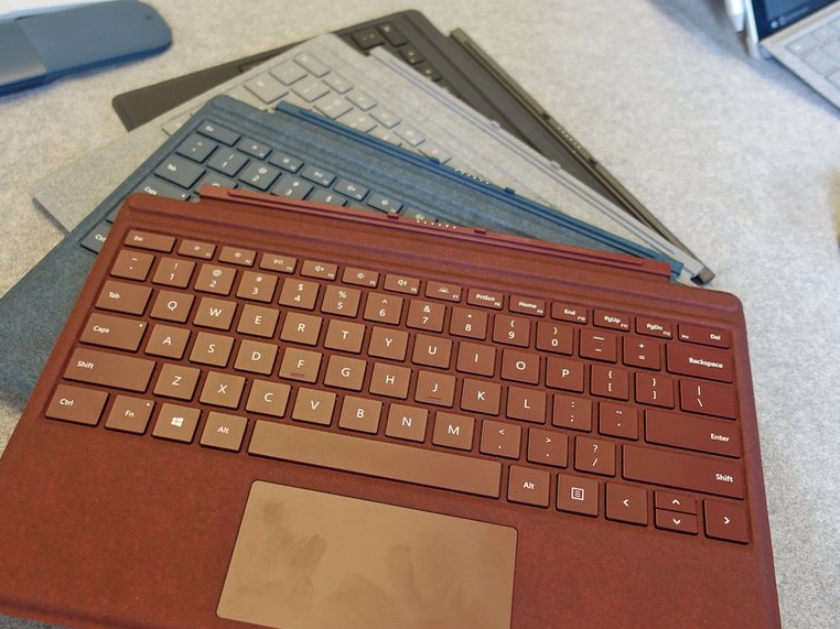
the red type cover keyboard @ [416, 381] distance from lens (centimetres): 45.1
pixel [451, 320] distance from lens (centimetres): 46.9
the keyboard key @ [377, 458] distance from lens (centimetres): 43.2
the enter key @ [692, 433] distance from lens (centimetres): 44.8
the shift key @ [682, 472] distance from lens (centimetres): 43.7
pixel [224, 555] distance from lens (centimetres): 41.2
